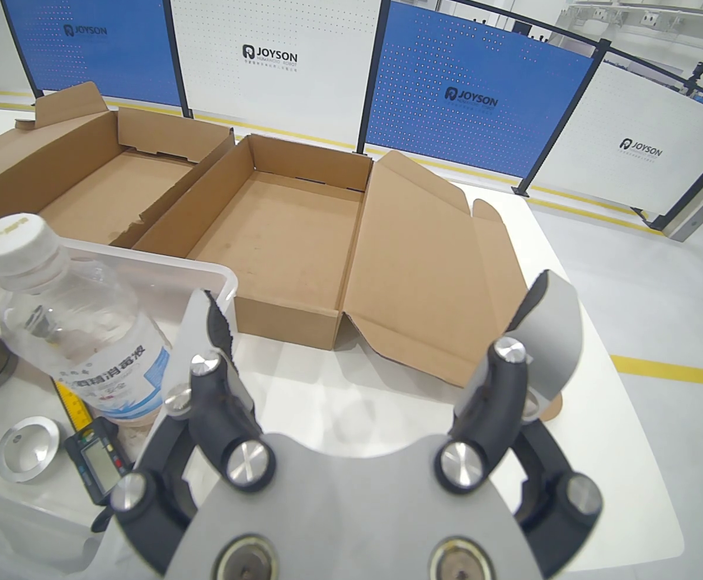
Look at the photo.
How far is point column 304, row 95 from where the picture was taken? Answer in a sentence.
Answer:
Its depth is about 1.99 m.
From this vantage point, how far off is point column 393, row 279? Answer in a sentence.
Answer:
It's roughly 0.31 m from the lens.
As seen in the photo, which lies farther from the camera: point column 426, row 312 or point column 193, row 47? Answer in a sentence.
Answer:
Point column 193, row 47 is further.
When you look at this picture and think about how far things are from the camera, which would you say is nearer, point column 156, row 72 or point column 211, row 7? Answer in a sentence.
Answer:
Point column 211, row 7 is closer to the camera.
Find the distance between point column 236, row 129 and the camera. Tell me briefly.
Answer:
Roughly 2.23 m.
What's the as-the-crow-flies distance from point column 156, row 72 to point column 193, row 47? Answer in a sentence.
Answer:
The distance is about 0.41 m.
